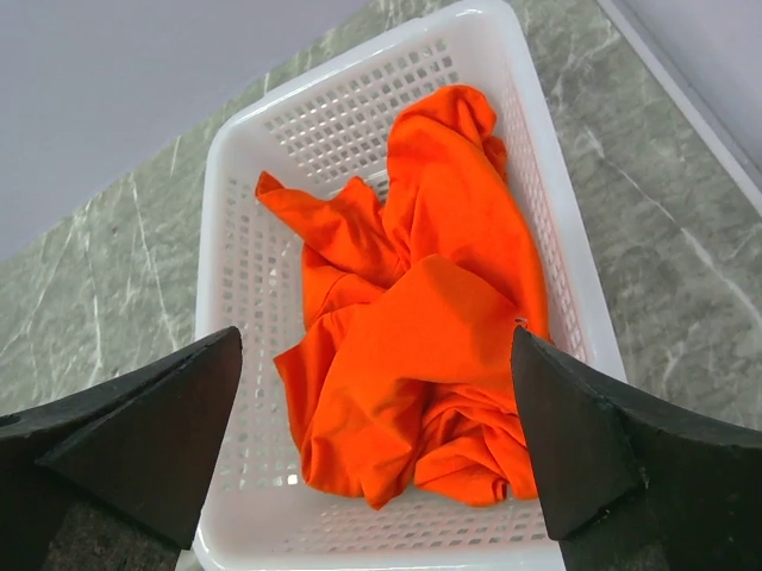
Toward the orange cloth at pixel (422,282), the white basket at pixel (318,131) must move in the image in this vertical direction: down.
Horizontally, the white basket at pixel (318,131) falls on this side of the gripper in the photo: left
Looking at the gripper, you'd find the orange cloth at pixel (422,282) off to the right in this shot.
